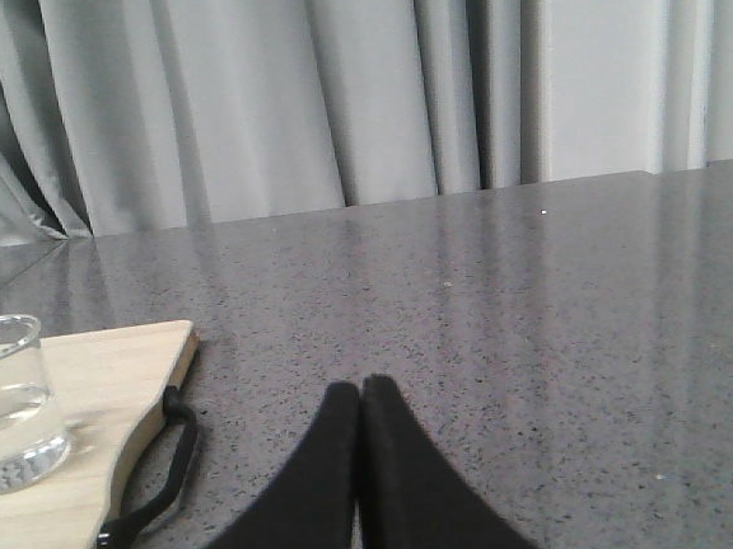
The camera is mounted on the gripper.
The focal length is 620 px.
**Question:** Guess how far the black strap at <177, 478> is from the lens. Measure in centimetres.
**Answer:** 27.0 cm

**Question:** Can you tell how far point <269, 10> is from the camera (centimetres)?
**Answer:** 65.0 cm

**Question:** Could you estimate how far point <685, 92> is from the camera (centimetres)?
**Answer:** 69.5 cm

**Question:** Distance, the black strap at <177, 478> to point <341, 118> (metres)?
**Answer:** 0.518 m

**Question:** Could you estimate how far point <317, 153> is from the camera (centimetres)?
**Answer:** 70.8 cm

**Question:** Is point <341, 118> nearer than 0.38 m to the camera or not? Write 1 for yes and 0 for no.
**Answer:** 0

